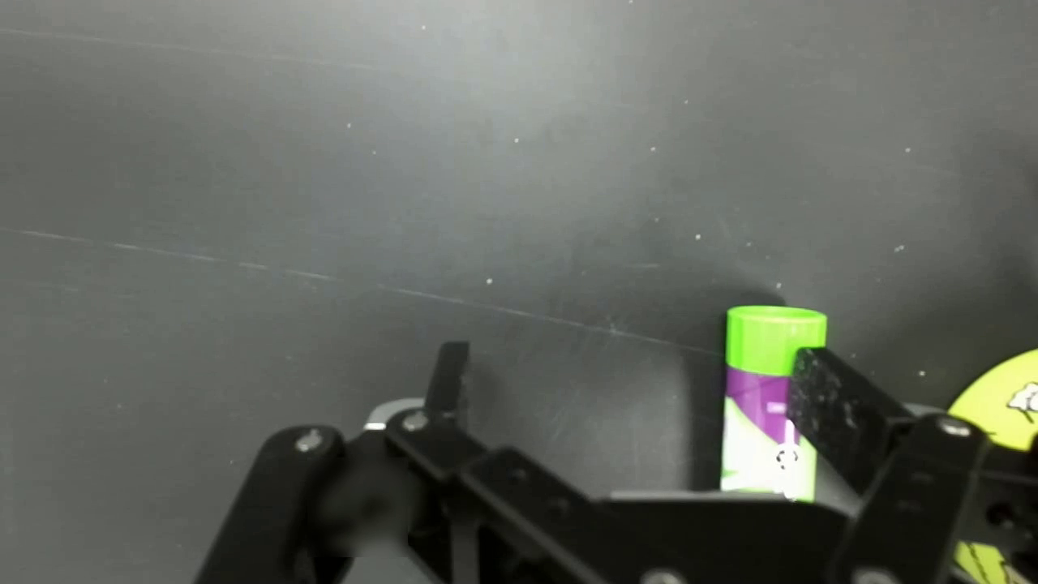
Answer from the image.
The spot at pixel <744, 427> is 0.023 m above the table.
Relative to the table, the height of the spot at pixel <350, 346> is 0.000 m.
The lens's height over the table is 0.185 m.
